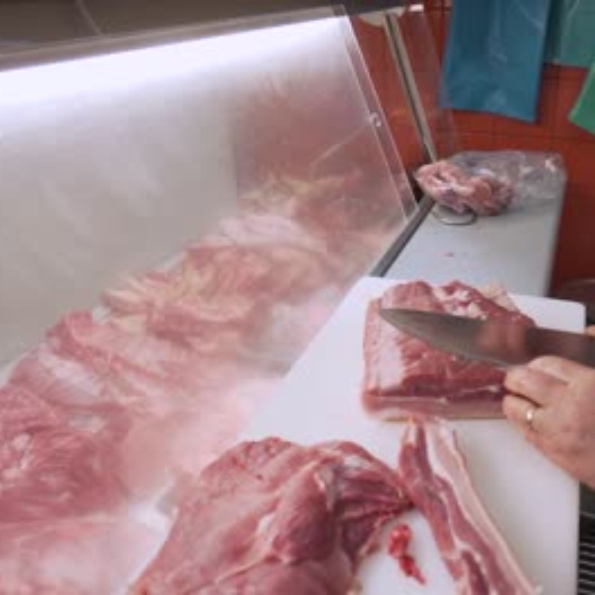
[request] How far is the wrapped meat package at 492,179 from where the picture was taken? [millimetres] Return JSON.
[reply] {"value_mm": 1175}
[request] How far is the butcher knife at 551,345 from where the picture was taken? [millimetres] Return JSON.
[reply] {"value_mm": 645}
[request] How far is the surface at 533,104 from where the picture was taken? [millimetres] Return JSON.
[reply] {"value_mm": 1530}
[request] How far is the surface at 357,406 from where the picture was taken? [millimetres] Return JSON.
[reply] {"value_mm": 634}
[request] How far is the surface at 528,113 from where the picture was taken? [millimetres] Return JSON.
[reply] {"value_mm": 1546}
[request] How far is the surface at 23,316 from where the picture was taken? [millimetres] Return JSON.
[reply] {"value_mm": 599}
